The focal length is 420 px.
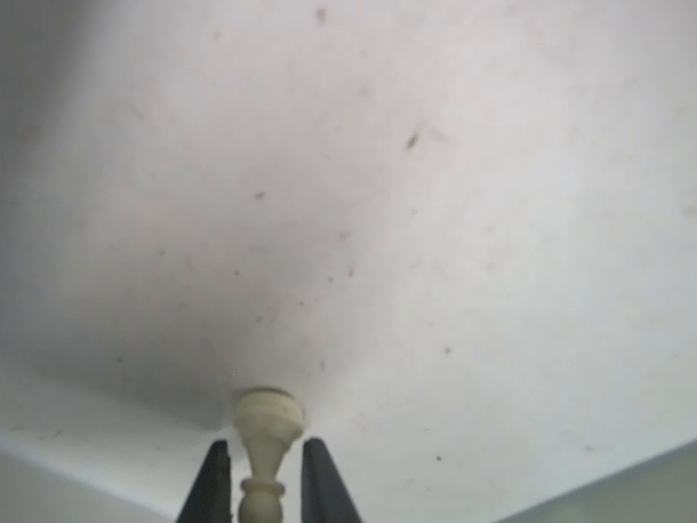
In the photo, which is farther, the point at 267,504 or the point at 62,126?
the point at 267,504

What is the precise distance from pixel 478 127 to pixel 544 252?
2.7 centimetres

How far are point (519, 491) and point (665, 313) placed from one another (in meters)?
0.066

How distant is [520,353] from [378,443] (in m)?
0.040

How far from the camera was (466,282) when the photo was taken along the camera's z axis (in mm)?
82

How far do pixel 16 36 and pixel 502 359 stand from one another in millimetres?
100

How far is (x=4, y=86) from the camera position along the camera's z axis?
0.050m

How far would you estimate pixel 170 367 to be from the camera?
0.089 m

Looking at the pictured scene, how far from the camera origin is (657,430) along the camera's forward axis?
11.8 cm

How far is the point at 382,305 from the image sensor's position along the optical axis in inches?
3.27

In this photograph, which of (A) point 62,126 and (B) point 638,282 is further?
(B) point 638,282

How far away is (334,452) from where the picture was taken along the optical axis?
0.114 metres

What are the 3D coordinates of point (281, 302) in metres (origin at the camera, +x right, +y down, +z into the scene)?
(-0.013, 0.007, 0.080)

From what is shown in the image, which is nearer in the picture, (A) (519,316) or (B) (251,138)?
(B) (251,138)

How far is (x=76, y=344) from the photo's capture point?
82 mm

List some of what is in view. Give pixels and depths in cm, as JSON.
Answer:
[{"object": "loose cream pawn", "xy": [259, 472], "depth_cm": 9.0}]

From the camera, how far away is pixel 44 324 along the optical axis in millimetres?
78

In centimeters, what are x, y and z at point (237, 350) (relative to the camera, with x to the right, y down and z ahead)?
(-2.3, 1.7, 8.7)
